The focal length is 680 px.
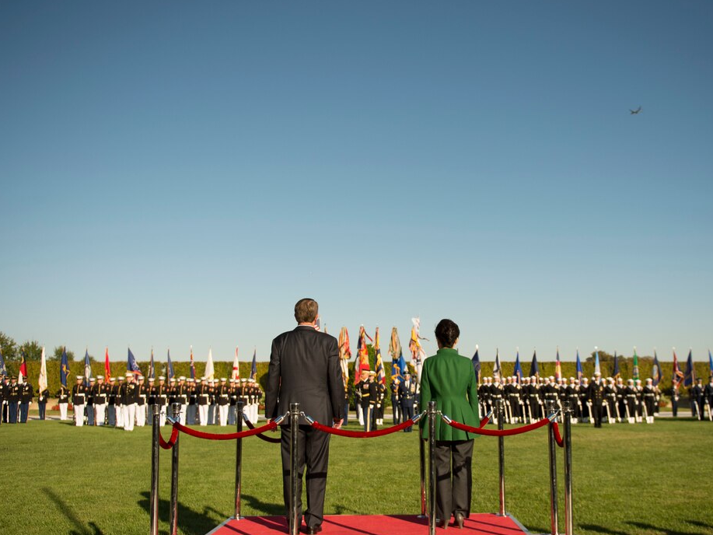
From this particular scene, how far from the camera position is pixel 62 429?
77.2ft

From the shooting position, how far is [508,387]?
2741 cm

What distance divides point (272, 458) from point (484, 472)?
5027 millimetres

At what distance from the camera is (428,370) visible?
21.7 feet

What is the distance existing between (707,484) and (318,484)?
734 cm

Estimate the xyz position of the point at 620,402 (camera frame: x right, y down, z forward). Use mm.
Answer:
(11205, 5727, 28276)

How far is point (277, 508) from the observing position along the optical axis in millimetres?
8811

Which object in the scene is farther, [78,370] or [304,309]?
[78,370]

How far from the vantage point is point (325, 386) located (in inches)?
251

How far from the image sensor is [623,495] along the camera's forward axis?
30.9 ft

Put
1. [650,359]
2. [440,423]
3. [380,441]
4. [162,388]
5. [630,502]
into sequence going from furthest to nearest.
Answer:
1. [650,359]
2. [162,388]
3. [380,441]
4. [630,502]
5. [440,423]

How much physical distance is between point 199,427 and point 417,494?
19690 millimetres

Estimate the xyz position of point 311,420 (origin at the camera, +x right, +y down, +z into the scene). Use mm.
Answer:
(-393, 1339, 5939)

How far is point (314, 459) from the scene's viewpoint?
20.4 ft

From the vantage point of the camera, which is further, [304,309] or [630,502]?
[630,502]

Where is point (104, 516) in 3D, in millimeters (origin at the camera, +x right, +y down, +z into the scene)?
(-2987, 2963, 8144)

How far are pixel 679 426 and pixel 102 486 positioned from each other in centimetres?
2131

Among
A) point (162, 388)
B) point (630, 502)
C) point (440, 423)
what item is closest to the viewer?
point (440, 423)

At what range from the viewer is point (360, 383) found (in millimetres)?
24669

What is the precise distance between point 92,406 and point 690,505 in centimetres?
2385

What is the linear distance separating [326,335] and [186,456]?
32.4 feet

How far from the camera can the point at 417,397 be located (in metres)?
25.3
